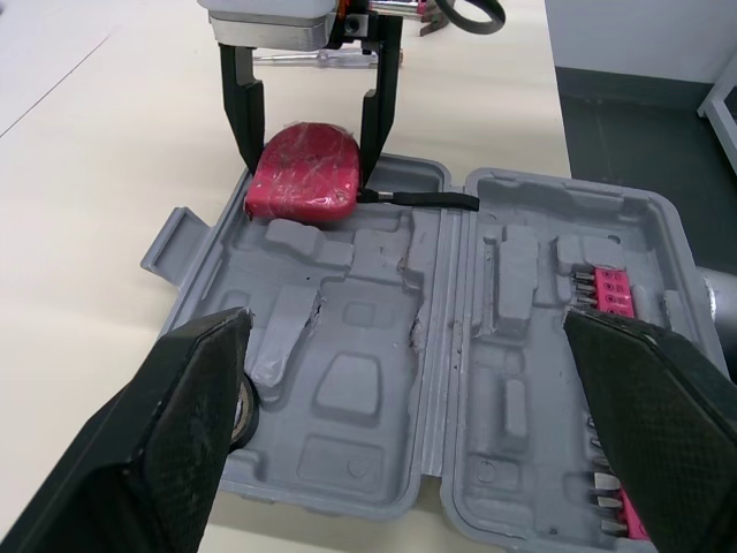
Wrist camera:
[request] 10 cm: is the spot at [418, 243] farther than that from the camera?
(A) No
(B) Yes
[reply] (B) Yes
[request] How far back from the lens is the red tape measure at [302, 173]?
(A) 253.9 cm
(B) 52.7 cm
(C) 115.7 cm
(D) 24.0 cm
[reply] (D) 24.0 cm
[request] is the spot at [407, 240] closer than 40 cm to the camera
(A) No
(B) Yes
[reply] (B) Yes
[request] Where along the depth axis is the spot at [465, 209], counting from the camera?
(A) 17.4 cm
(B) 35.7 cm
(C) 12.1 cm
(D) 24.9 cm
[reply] (D) 24.9 cm
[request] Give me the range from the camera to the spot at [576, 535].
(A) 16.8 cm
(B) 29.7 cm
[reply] (A) 16.8 cm
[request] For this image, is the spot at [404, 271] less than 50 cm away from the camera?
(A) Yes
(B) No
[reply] (A) Yes
